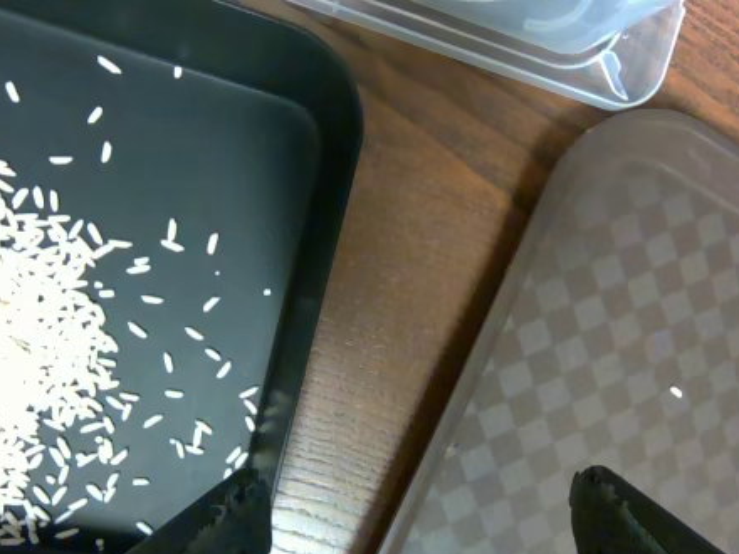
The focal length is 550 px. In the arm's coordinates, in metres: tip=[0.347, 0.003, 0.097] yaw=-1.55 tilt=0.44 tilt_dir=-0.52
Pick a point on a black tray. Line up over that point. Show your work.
Black tray: pixel (235, 136)
Where the gripper would land: (345, 369)
Offset right in the image ≈ -0.036 m
Offset up in the image ≈ 0.080 m
Image right, in the arm's axes = (cos(yaw), sin(yaw)) = (cos(-1.55), sin(-1.55)) = (0.021, -1.000)
Image up, in the arm's axes = (-sin(yaw), cos(yaw)) = (1.000, 0.021)
Move = offset right × image right + offset up × image up = -0.036 × (0.021, -1.000) + 0.080 × (1.000, 0.021) = (0.079, 0.038) m
New position = tip + move = (0.347, 0.003) + (0.079, 0.038) = (0.426, 0.041) m
Length of the move = √(0.079² + 0.038²) = 0.088 m
Lined up before moving (within 0.02 m)? 0.088 ≥ 0.02, so no
